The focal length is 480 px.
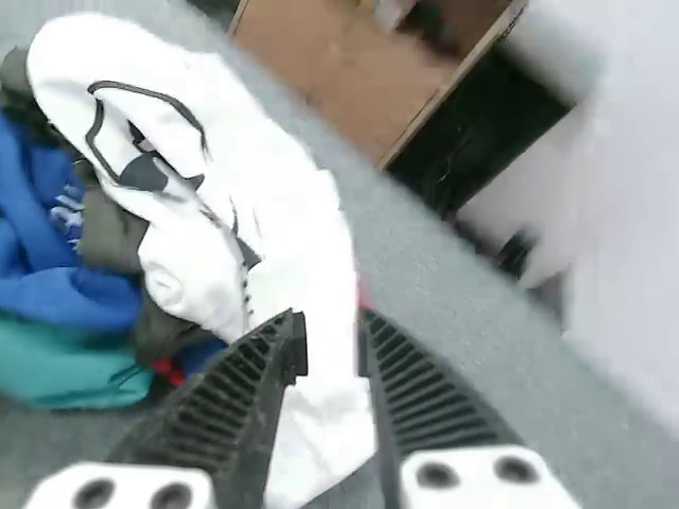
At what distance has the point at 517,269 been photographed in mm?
1415

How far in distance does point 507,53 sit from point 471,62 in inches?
9.59

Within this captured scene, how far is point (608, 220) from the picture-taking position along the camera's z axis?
3.607 ft

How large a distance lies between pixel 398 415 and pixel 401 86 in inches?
37.73

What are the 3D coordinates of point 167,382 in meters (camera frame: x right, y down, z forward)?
(-0.091, 0.074, 0.265)

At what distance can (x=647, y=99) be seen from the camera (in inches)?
41.39

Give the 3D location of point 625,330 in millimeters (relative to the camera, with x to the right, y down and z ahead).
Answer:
(549, 155, 911)

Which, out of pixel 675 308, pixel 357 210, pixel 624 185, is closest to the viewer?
pixel 357 210

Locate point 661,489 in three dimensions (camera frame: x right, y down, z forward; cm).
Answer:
(30.2, 22.3, 44.0)

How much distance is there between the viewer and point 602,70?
3.773ft

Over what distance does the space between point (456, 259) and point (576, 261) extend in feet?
2.758

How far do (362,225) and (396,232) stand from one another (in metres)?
0.038

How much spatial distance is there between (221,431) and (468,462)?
4.3 cm

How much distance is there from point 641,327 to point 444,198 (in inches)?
26.47

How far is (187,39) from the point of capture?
0.456m

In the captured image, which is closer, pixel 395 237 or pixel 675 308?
pixel 395 237

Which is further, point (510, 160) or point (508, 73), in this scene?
point (510, 160)

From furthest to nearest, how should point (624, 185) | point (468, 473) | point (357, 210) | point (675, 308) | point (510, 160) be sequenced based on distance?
point (510, 160)
point (624, 185)
point (675, 308)
point (357, 210)
point (468, 473)

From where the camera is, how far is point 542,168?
1.287 meters

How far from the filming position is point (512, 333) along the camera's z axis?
45.2 centimetres

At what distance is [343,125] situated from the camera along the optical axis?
107.2cm

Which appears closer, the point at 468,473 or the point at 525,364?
the point at 468,473

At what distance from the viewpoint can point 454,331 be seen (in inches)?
16.31
